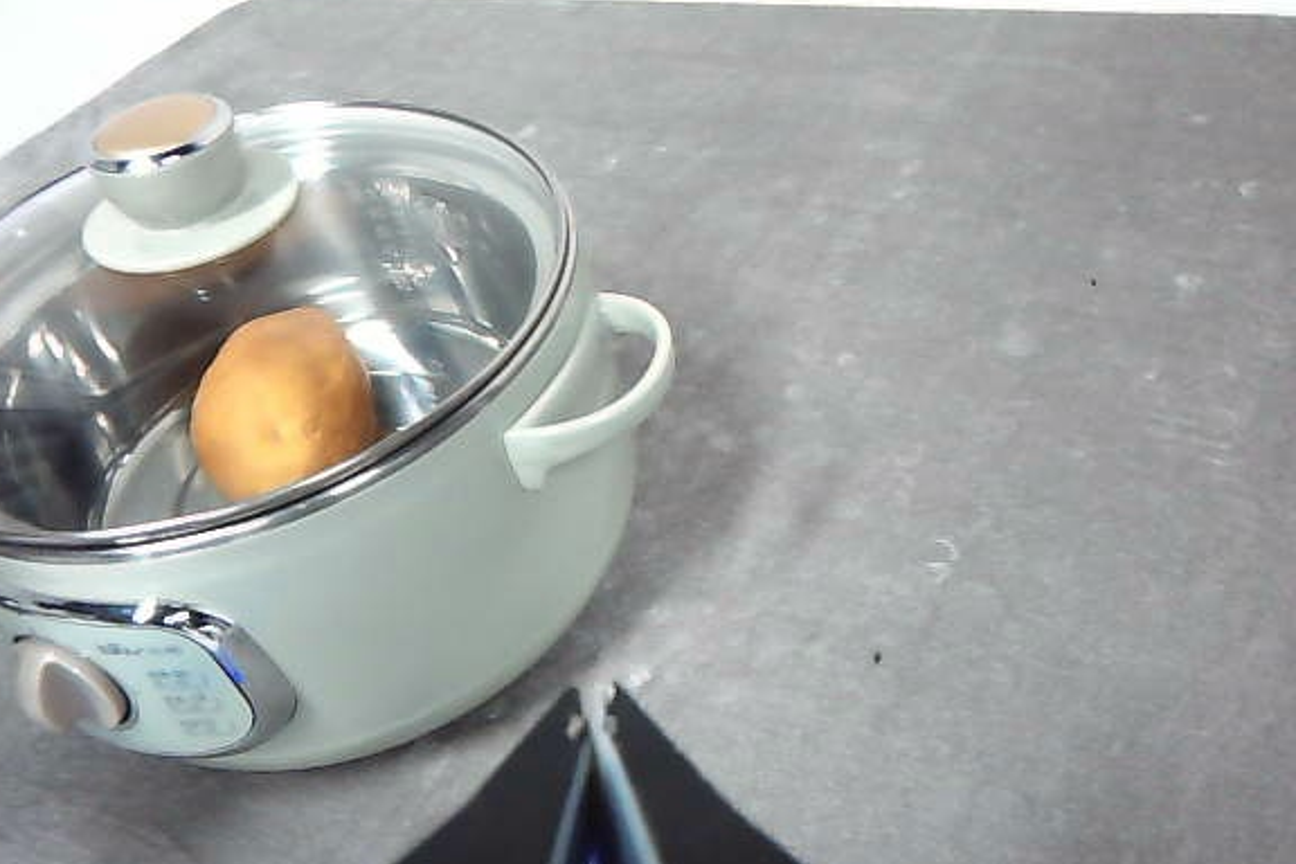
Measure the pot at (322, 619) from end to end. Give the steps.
Real span ≈ 22.6 cm
Opposite edges: (7, 644), (564, 198)
Span in the image = sqrt((564 - 7)^2 + (644 - 198)^2) = 714 px
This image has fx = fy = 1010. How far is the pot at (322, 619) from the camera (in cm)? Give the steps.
Distance = focal length * real span / span in the image = 1010 * 22.6 / 714 = 32.0 cm
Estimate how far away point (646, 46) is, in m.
0.75
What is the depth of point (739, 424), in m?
0.46
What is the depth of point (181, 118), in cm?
31.3
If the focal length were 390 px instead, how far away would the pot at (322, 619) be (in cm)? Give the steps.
Distance = focal length * real span / span in the image = 390 * 22.6 / 714 = 12.3 cm
